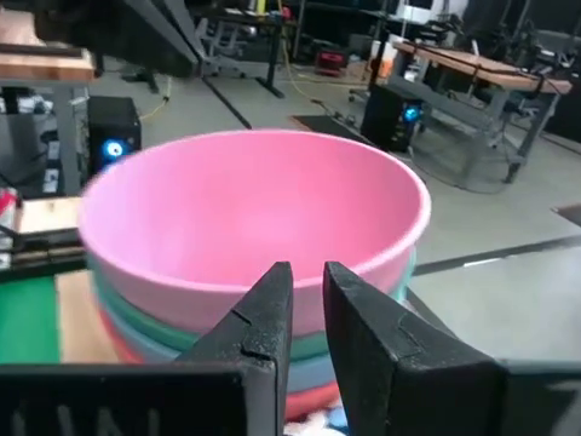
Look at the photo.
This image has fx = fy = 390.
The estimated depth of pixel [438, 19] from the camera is three hundred seventy-three centimetres.
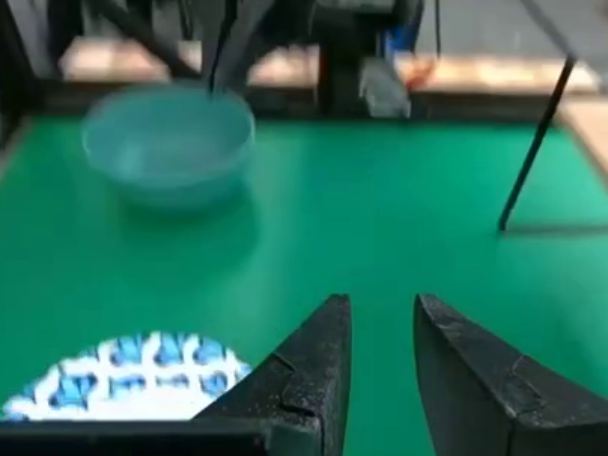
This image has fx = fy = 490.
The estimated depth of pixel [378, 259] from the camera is forty-four centimetres.
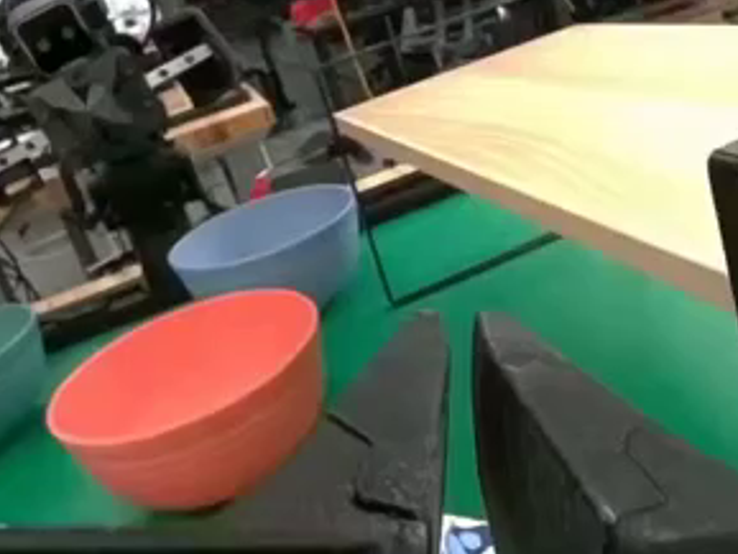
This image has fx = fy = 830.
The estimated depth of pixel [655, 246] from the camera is twenty-two centimetres.
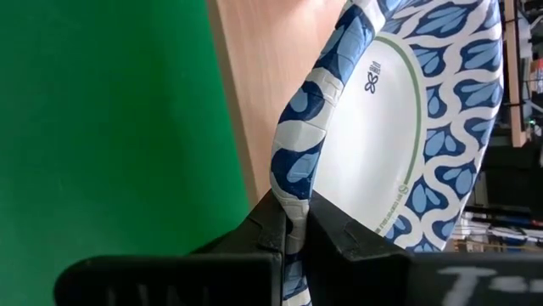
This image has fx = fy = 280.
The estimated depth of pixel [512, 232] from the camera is two hundred forty-eight centimetres.
